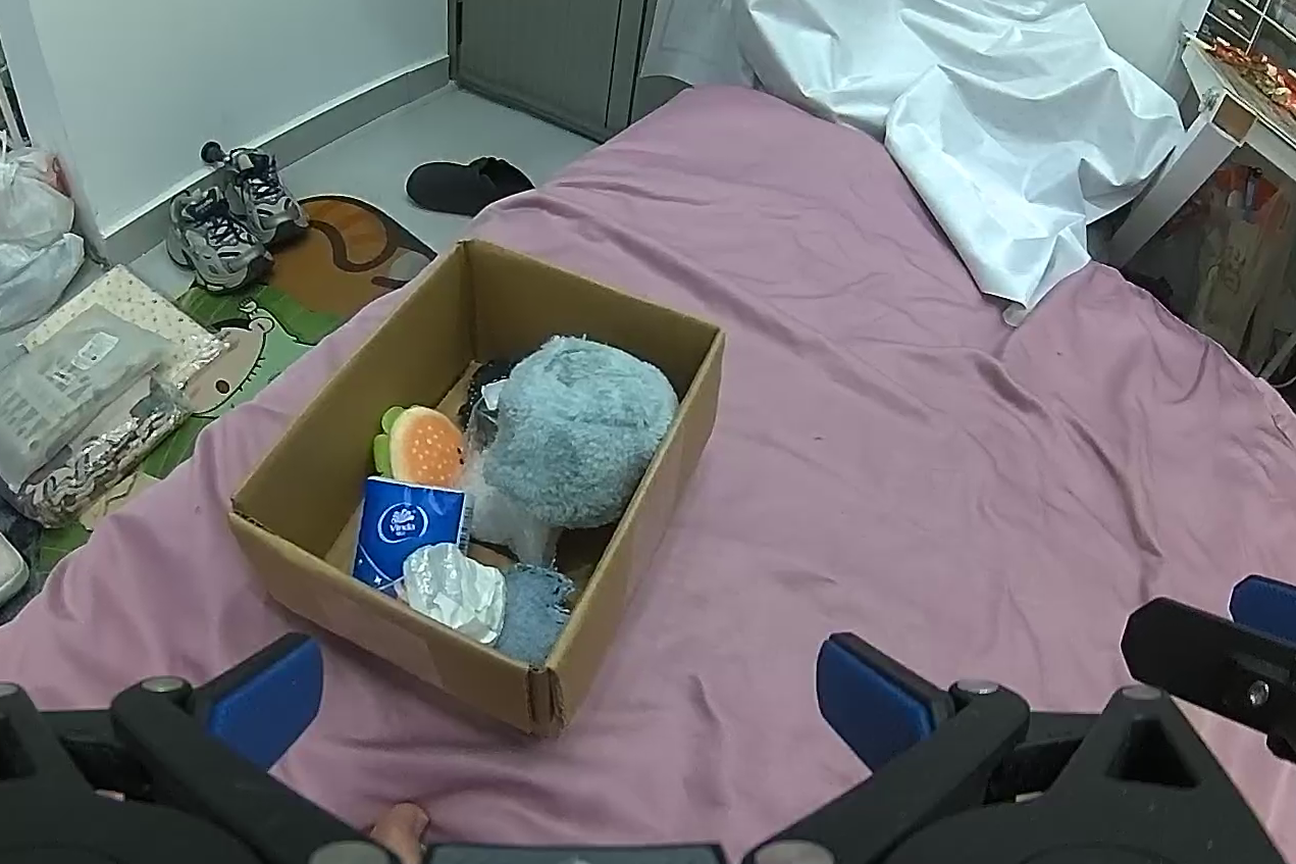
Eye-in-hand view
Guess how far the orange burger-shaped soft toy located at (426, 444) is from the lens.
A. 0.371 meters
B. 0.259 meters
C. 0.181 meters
A
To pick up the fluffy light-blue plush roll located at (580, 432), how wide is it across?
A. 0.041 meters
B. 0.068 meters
B
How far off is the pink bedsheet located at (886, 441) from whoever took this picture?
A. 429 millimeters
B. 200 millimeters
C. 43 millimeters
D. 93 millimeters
A
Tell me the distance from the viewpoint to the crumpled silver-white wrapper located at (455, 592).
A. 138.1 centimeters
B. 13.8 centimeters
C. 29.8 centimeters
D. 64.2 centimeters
C
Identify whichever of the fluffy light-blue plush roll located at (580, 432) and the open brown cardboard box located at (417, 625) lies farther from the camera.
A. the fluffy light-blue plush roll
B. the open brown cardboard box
A
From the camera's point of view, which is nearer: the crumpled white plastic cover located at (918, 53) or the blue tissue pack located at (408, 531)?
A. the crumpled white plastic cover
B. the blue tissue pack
B
